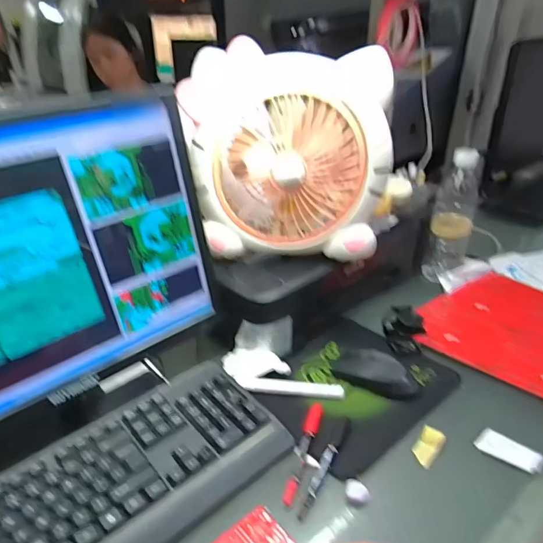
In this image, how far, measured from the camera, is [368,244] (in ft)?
1.91

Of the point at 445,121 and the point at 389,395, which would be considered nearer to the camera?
the point at 389,395

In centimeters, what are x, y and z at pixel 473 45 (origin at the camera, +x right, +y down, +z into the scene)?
(70.5, -78.0, 164.1)

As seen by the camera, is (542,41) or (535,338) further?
(542,41)

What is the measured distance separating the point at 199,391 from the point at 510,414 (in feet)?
1.25

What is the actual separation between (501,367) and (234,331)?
0.36m

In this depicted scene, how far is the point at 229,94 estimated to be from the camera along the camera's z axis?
1.718ft

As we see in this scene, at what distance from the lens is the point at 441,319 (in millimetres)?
677

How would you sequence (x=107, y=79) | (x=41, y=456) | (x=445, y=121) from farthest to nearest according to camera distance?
1. (x=445, y=121)
2. (x=107, y=79)
3. (x=41, y=456)

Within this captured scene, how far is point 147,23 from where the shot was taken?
214.4 cm

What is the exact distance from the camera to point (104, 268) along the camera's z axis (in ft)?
1.49

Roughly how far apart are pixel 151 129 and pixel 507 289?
0.63 metres

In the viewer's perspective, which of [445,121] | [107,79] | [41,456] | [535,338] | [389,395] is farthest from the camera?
[445,121]

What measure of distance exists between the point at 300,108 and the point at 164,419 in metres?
0.40

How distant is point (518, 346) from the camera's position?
0.61 m

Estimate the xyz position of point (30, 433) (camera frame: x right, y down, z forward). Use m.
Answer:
(-0.297, 0.200, 0.471)

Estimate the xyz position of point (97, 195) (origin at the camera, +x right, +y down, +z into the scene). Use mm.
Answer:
(-185, -77, 441)

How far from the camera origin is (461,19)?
1.66m

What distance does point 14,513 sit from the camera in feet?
1.14

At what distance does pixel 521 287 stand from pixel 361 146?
42.8 cm

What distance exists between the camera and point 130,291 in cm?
48.1

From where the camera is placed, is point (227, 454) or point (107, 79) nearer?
point (227, 454)

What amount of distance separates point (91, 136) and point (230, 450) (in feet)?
1.17
